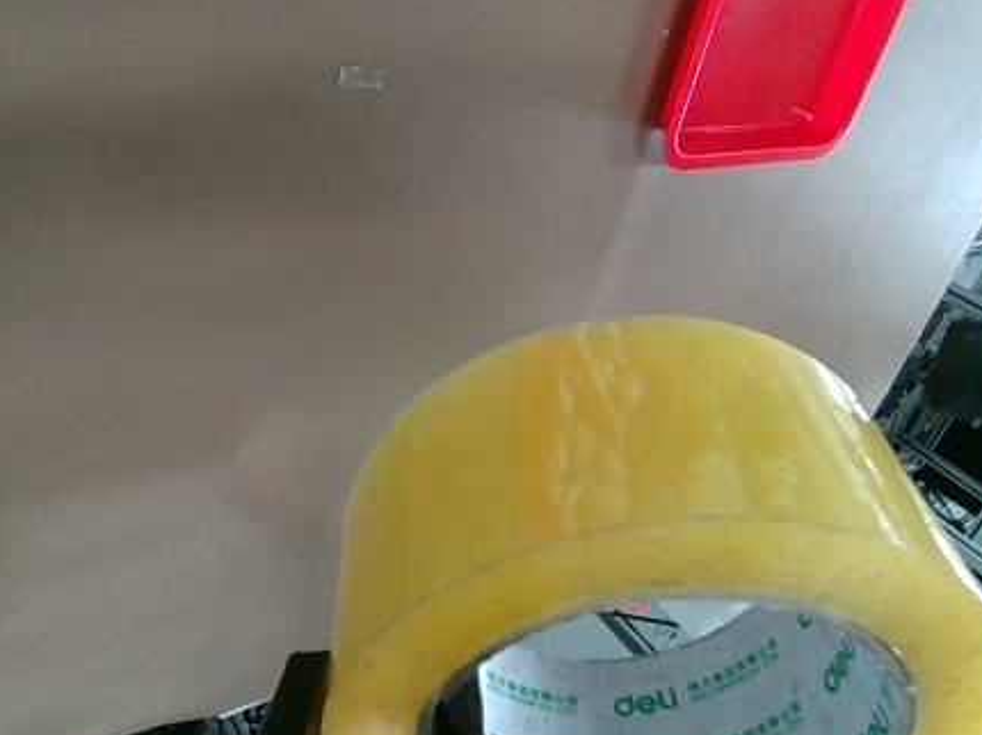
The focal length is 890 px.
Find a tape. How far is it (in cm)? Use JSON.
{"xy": [610, 462], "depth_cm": 12.8}
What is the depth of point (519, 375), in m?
0.153
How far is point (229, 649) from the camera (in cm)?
82.9
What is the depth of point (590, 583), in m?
0.121
